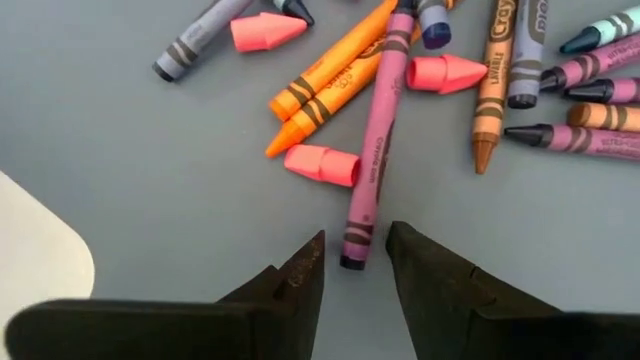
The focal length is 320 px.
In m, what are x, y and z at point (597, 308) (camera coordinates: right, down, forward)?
(0.091, 0.041, 0.106)

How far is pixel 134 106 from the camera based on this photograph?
115mm

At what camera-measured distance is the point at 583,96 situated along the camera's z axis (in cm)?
10.7

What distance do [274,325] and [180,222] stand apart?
0.263ft

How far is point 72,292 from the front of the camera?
0.11 meters

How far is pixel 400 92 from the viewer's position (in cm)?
10.4

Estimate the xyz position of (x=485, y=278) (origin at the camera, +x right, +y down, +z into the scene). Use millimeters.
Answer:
(34, 20, 68)

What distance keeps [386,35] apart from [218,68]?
0.194ft

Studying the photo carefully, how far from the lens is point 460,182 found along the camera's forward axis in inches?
4.34

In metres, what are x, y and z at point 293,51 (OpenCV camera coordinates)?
(-0.010, -0.047, 0.115)

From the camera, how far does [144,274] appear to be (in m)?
0.11

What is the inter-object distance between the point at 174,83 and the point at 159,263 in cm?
6.3

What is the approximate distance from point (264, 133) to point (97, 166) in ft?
0.20

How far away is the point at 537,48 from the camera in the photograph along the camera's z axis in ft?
0.33

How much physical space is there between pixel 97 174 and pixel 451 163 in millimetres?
123

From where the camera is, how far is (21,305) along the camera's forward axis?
10.8 cm

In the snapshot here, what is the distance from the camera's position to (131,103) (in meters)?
0.12

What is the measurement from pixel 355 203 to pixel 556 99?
0.259ft
